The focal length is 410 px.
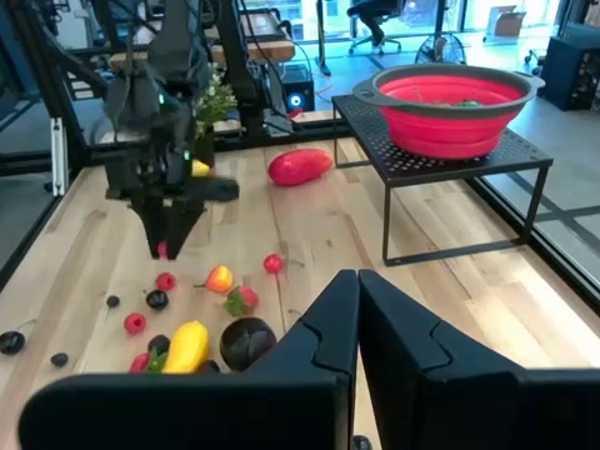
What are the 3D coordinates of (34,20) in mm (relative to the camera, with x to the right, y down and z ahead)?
(-448, -346, 709)

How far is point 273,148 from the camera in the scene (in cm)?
89.1

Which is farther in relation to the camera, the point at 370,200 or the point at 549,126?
the point at 549,126

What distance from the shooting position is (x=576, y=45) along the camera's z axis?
269.7 centimetres

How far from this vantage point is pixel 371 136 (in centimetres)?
56.0

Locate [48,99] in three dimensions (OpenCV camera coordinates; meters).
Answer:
(-0.466, -0.233, 0.777)

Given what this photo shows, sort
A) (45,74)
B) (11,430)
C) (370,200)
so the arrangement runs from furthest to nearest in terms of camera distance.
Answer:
(45,74) → (370,200) → (11,430)

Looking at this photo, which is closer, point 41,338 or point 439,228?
point 41,338

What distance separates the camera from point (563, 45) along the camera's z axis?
279.2 cm

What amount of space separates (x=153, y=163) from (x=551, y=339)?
48.6 cm

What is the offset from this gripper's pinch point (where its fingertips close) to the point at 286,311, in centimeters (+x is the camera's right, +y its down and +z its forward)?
(-3.2, 8.6, 38.2)

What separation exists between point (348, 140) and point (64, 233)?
1.870ft

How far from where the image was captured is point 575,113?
2.979 m

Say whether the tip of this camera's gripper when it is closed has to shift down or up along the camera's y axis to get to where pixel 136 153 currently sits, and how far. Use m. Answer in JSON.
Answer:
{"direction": "up", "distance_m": 0.099}

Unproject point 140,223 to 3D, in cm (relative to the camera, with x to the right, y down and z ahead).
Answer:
(-25.8, -0.3, 67.7)

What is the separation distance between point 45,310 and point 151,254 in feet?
0.466

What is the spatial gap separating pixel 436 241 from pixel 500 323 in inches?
6.25

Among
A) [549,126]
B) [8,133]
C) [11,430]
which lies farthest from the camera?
[8,133]

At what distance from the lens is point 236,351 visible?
1.318 feet

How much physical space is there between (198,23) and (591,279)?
60.2cm

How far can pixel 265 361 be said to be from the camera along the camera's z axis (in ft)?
0.200

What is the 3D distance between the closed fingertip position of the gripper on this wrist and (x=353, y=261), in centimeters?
45.2

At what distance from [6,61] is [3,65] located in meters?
0.100

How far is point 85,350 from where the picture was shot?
46.3cm

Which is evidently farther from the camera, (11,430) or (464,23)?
(464,23)

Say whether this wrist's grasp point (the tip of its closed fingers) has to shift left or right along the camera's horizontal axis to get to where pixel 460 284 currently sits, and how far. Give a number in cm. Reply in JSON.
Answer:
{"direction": "right", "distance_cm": 18.7}

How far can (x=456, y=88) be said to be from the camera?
1.844 ft
